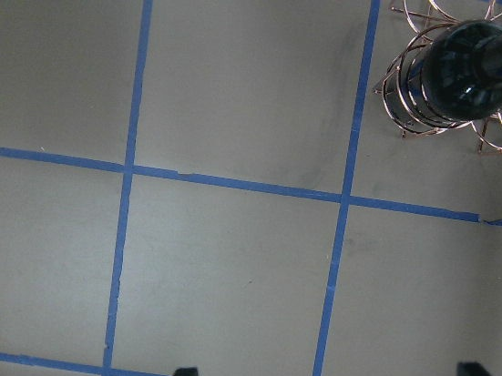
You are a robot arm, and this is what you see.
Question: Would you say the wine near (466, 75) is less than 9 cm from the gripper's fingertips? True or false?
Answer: false

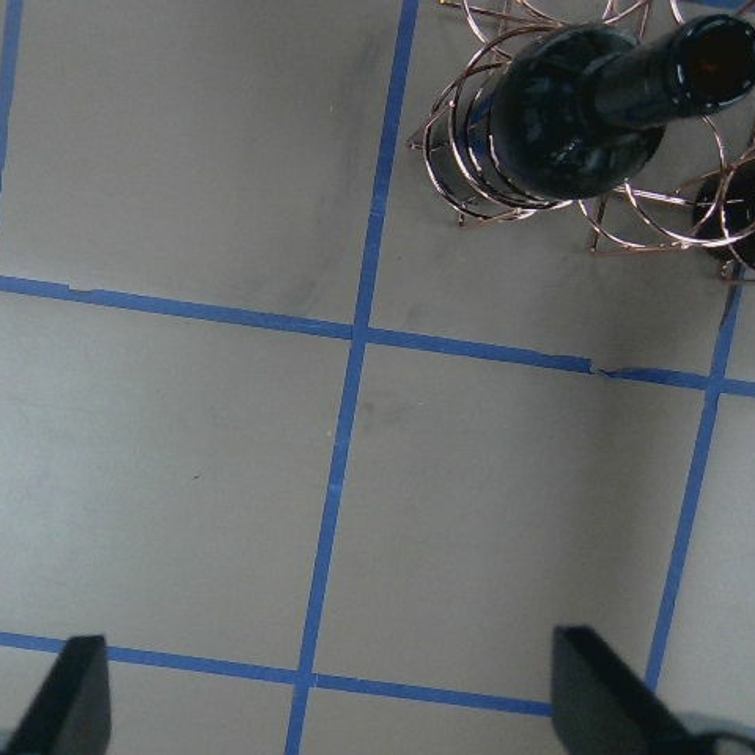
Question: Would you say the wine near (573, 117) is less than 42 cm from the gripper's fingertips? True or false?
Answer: true

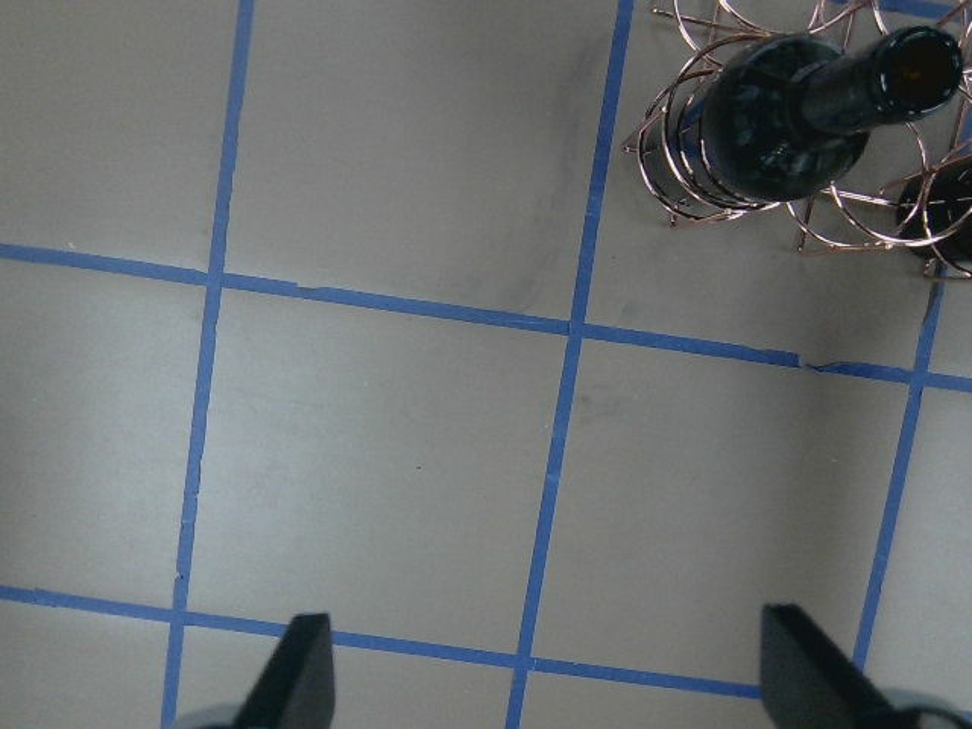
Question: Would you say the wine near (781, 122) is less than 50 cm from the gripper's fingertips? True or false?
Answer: true

